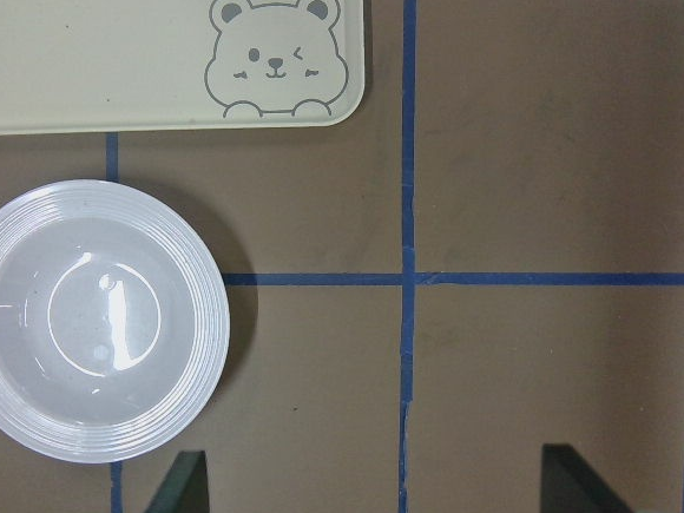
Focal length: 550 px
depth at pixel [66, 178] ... 0.445 metres.
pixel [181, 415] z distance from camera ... 0.434 metres.
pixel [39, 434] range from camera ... 0.430 metres.
